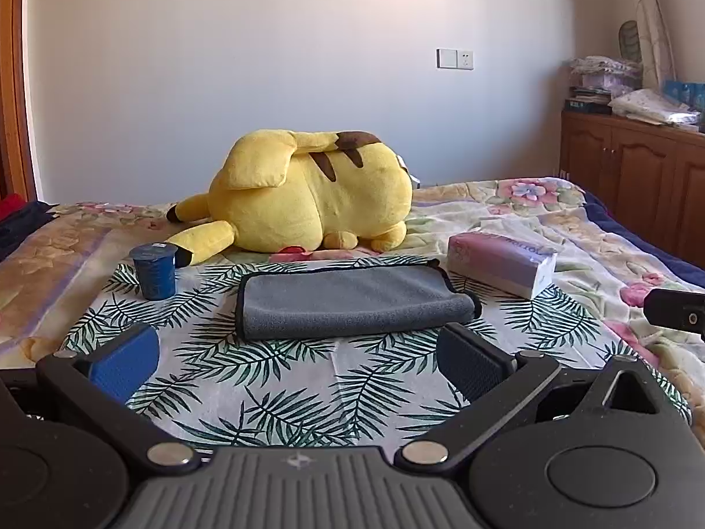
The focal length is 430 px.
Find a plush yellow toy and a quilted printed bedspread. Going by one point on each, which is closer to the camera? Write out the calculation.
Plush yellow toy: at (304, 190), depth ≈ 75.3 cm
Quilted printed bedspread: at (372, 389), depth ≈ 37.6 cm
Depths: 37.6 < 75.3
Answer: quilted printed bedspread
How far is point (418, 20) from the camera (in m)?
1.581
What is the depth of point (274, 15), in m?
1.560
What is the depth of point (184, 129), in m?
1.685
